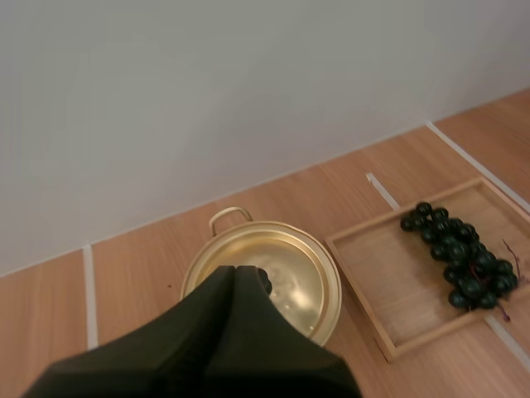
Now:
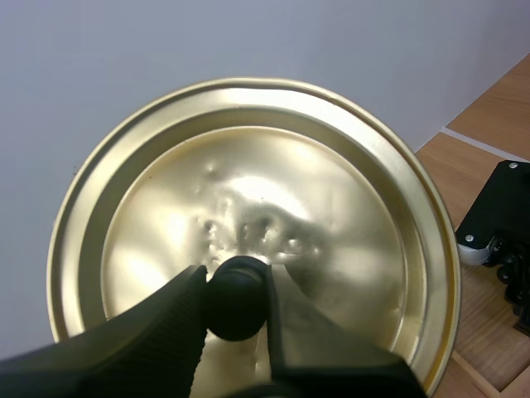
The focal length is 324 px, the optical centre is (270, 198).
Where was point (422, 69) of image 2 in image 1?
[438, 48]
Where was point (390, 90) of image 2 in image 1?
[402, 54]
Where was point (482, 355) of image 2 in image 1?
[391, 316]
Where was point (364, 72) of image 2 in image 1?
[387, 19]
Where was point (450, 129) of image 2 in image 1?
[435, 126]
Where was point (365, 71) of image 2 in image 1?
[388, 18]
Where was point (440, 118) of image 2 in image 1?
[431, 111]
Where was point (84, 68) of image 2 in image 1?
out of view
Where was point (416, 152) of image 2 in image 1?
[397, 135]
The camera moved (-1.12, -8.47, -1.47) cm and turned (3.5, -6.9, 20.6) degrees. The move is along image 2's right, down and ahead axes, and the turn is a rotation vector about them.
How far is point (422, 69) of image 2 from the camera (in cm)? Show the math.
Match in image 1: (438, 48)
Lens distortion: small
Without the rotation = (438, 48) rotated by (-3.5, 6.9, -20.6) degrees = (420, 6)
Shift in y = 6 − 69 = -63 px
Pixels from centre = 6 − 198 = -192 px
Depth = (focal length × move down − pixels from centre × move ahead) / shift = (324 × (-8.47) − (-192) × (-1.47)) / (-63) = (-2744.28 − 282.24) / (-63) = -3026.52 / (-63) = 48.0 cm
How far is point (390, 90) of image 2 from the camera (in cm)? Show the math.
Match in image 1: (402, 54)
Lens distortion: small
Without the rotation = (402, 54) rotated by (-3.5, 6.9, -20.6) degrees = (386, 26)
Shift in y = 26 − 90 = -64 px
Pixels from centre = 26 − 198 = -172 px
Depth = (focal length × move down − pixels from centre × move ahead) / shift = (324 × (-8.47) − (-172) × (-1.47)) / (-64) = (-2744.28 − 252.84) / (-64) = -2997.12 / (-64) = 46.8 cm
